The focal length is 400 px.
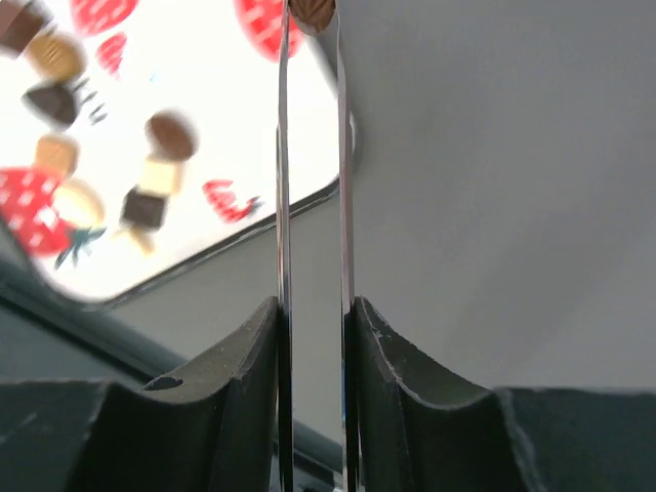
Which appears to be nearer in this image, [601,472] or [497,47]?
[601,472]

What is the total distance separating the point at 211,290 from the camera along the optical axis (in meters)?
0.321

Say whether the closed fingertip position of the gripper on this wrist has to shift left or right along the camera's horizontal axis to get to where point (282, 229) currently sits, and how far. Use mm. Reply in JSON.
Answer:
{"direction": "left", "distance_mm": 30}

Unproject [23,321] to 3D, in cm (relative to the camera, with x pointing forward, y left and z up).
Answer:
(32.6, 25.1, -5.9)

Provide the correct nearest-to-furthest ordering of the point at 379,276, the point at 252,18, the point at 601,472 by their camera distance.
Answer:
the point at 601,472, the point at 252,18, the point at 379,276

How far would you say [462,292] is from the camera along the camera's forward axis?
32.2cm

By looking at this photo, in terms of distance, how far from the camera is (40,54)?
0.269 metres

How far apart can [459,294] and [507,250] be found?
5.1cm

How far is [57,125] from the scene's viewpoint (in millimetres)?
285

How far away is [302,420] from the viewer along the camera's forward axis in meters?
0.349

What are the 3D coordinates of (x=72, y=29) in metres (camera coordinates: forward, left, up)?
(0.273, 0.176, 0.152)

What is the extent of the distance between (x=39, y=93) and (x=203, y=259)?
160mm

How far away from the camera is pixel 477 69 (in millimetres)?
283

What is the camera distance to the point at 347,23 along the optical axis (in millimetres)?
276

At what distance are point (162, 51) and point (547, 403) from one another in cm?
31.7

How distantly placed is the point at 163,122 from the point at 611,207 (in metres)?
0.342

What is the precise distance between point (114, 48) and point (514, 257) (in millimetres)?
332

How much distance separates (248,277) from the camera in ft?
1.043

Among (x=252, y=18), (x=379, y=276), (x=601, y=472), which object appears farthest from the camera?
(x=379, y=276)

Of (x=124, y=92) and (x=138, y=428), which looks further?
(x=124, y=92)

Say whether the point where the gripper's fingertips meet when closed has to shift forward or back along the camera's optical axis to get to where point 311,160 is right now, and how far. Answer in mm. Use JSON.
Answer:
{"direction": "forward", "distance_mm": 142}

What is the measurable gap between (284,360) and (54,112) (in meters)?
0.265

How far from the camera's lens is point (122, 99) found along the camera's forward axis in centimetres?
28.4

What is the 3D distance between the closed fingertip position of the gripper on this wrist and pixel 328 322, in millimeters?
182

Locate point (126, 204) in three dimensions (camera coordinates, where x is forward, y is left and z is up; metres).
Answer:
(0.298, 0.150, 0.034)

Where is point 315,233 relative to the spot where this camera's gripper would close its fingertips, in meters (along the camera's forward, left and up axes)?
(0.161, 0.006, 0.033)
